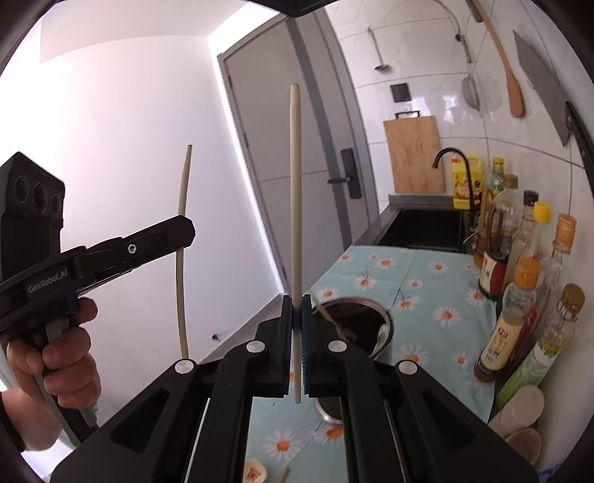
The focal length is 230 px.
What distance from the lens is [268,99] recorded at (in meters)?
1.232

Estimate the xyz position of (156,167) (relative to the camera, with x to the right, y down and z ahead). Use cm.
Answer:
(-84.6, -48.8, 115.7)

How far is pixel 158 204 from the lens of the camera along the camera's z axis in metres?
1.202

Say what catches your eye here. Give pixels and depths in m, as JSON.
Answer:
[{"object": "daisy-print cloth", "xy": [427, 282], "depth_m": 0.479}, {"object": "dark metal pot", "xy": [382, 323], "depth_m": 0.233}, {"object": "black sink", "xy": [420, 230], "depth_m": 0.948}]

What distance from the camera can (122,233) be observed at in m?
1.041

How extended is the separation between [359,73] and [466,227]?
0.853 m

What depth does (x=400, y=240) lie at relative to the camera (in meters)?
0.940

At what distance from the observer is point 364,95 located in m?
0.891

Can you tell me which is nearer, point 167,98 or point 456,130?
point 456,130

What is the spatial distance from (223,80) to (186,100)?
1.102 feet

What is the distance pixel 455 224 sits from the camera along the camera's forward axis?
0.830m

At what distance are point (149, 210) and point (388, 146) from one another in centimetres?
136.7

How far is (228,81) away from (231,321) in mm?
1850

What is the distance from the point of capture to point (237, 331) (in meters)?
1.720

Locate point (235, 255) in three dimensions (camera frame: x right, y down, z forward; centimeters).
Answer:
(-44.4, 6.2, 167.7)

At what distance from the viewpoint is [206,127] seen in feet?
4.470

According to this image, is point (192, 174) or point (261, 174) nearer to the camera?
point (192, 174)

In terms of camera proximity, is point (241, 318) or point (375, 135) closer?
point (375, 135)
